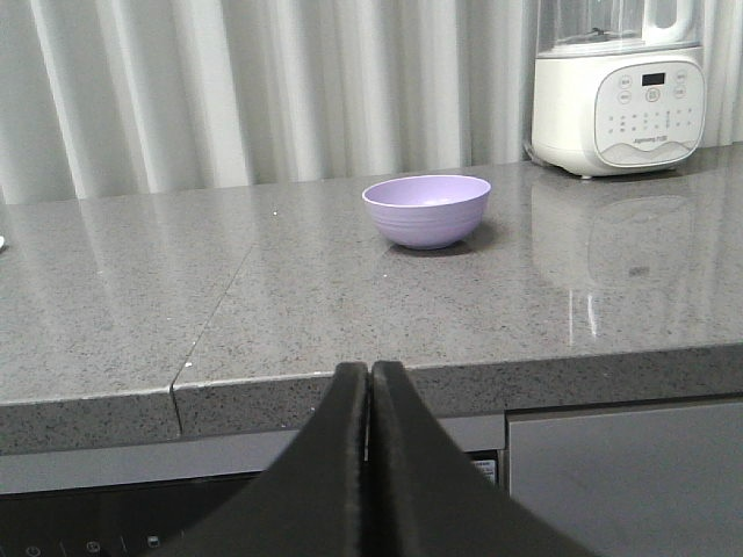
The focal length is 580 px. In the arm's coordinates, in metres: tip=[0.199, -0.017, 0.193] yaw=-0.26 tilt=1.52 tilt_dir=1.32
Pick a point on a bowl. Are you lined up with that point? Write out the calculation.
Bowl: pixel (419, 211)
Going straight down, the gripper lands: below the picture
Gap right in the picture ≈ 0.043 m
Gap up in the picture ≈ 0.426 m
Picture right, in the arm's axes = (cos(yaw), sin(yaw)) = (cos(-0.26), sin(-0.26)) = (0.966, -0.257)
Picture up, in the arm's axes = (-sin(yaw), cos(yaw)) = (0.257, 0.966)
Move = gap right × picture right + gap up × picture up = 0.043 × (0.966, -0.257) + 0.426 × (0.257, 0.966) = (0.151, 0.400) m
Goal = tip + move = (0.199, -0.017) + (0.151, 0.400) = (0.350, 0.383) m
Length of the move = √(0.151² + 0.400²) = 0.428 m
Lined up (within 0.02 m)? 0.428 ≥ 0.02, so no
